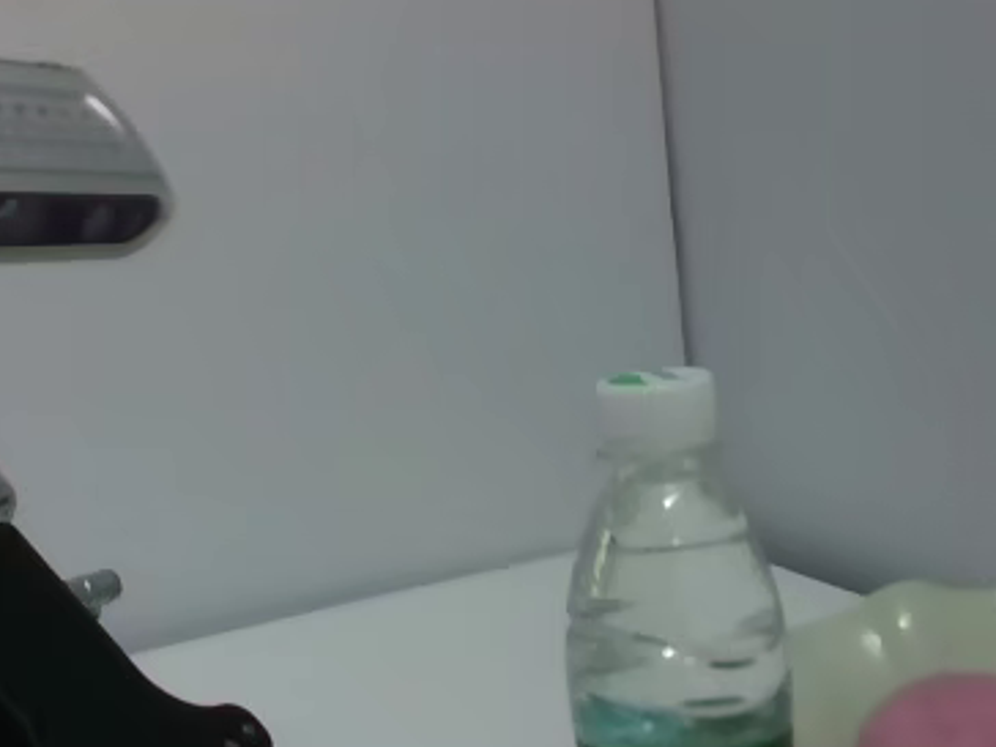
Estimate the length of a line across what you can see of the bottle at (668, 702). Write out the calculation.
Real span ≈ 5.7 cm
Opposite edges: (571, 712), (789, 691)
Span in the image = √((789 − 571)² + (712 − 691)²) = 219 px
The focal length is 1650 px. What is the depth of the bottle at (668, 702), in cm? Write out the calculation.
Depth = focal length × real span / span in the image = 1650 × 5.7 / 219 = 42.9 cm
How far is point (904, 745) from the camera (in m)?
0.502
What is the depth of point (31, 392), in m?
0.829
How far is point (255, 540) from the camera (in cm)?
88.5
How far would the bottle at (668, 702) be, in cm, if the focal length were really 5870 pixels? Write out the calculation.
Depth = focal length × real span / span in the image = 5870 × 5.7 / 219 = 152.8 cm
